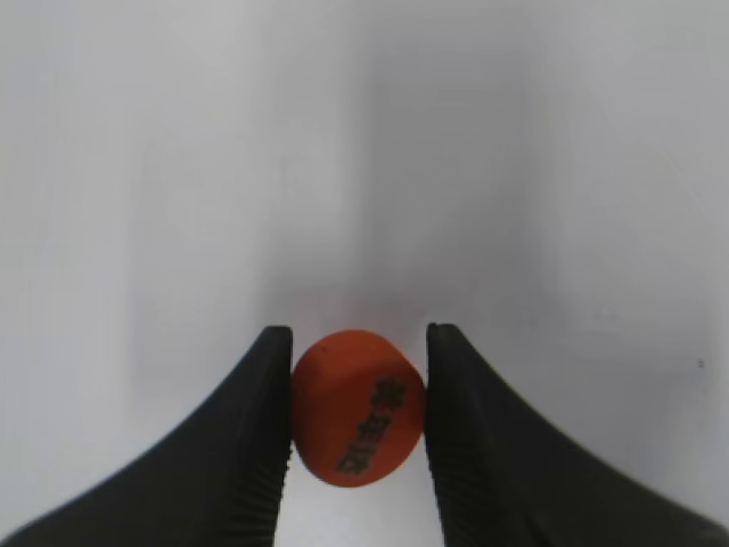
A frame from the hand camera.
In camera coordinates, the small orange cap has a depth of 102 millimetres.
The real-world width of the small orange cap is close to 25 millimetres.
